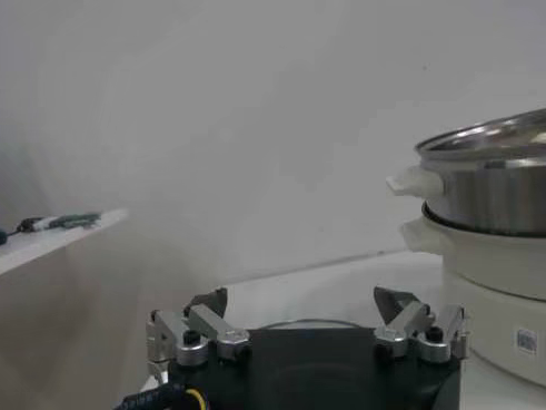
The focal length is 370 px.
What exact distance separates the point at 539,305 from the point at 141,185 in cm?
69.8

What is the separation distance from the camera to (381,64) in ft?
2.138

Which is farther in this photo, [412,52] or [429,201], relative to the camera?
[412,52]

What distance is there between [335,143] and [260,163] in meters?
0.149

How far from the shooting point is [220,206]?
2.478 ft

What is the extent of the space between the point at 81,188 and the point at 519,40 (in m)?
0.880

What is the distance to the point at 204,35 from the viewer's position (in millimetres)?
687

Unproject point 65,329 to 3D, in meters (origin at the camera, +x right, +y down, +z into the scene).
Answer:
(-0.497, 0.296, 0.872)

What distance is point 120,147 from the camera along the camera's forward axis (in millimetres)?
759

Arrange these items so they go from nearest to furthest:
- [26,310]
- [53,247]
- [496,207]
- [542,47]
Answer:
[496,207] → [53,247] → [542,47] → [26,310]

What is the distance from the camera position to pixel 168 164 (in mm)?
752

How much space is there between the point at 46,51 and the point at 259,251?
0.585 m

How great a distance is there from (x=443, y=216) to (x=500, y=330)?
11.1 centimetres

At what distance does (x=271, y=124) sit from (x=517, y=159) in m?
0.486

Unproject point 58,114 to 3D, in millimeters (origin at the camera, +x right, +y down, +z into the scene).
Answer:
(-444, -187, 763)

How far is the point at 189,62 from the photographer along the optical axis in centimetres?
70.2

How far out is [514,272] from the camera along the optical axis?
0.965 feet

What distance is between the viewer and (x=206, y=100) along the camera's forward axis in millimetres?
713

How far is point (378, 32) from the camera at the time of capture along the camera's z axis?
0.641m

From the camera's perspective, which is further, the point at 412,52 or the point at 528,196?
the point at 412,52

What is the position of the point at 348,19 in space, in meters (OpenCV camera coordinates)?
(0.133, -0.324, 0.644)

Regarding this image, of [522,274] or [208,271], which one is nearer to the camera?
[522,274]

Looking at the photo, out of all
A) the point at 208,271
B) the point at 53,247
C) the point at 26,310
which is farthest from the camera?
the point at 26,310
